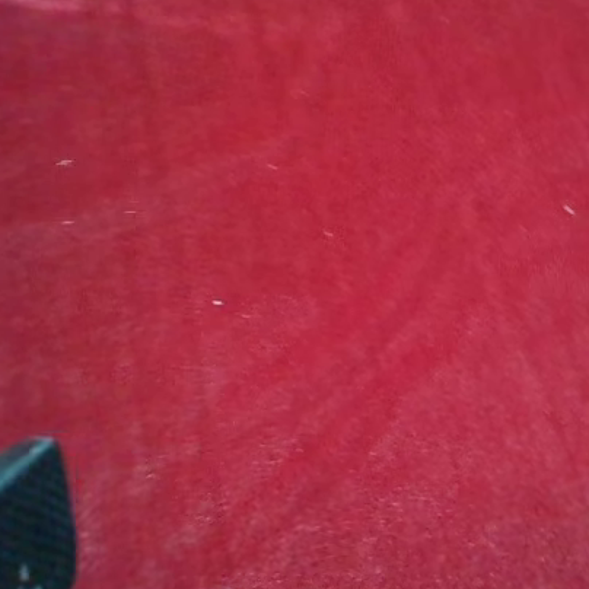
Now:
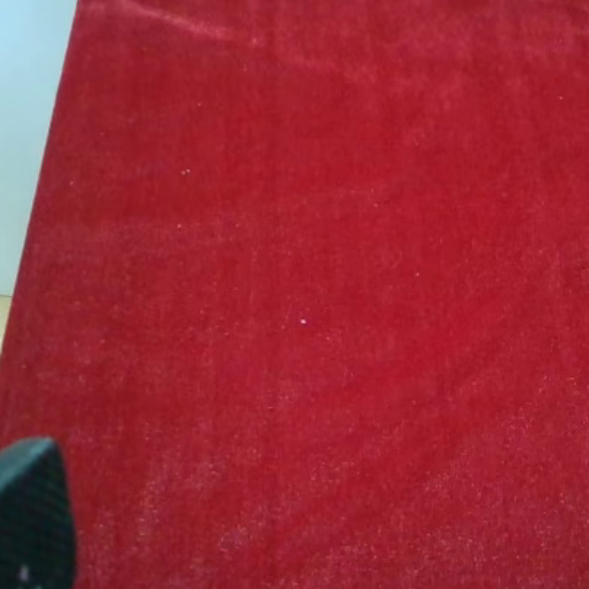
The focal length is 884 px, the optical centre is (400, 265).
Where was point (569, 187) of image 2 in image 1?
[470, 115]
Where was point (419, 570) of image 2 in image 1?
[375, 536]
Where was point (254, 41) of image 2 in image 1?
[111, 7]
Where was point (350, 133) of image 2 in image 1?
[233, 93]
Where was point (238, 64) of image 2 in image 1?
[100, 36]
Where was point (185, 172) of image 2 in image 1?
[64, 164]
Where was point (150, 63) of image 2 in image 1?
[4, 49]
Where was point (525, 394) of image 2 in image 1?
[456, 338]
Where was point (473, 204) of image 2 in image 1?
[374, 150]
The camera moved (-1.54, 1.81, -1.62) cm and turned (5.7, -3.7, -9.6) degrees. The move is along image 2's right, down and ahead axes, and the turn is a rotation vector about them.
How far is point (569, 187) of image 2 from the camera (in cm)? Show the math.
Match in image 1: (470, 115)
Lens distortion: small
With the camera's turn undone = (470, 115) rotated by (-5.7, 3.7, 9.6) degrees = (543, 221)
Shift in y = 221 - 187 = 34 px
Pixels from centre = 221 - 265 = -44 px
Depth = (focal length · move down - pixels from centre · move ahead) / shift = (884 · 1.81 - (-44) · (-1.62)) / 34 = (1600.04 - 71.28) / 34 = 1528.76 / 34 = 45.0 cm
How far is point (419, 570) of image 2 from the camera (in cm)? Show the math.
Match in image 1: (375, 536)
Lens distortion: small
With the camera's turn undone = (375, 536) rotated by (-5.7, 3.7, 9.6) degrees = (378, 631)
Shift in y = 631 - 570 = 61 px
Pixels from centre = 631 - 265 = 366 px
Depth = (focal length · move down - pixels from centre · move ahead) / shift = (884 · 1.81 - 366 · (-1.62)) / 61 = (1600.04 - (-592.92)) / 61 = 2192.96 / 61 = 36.0 cm
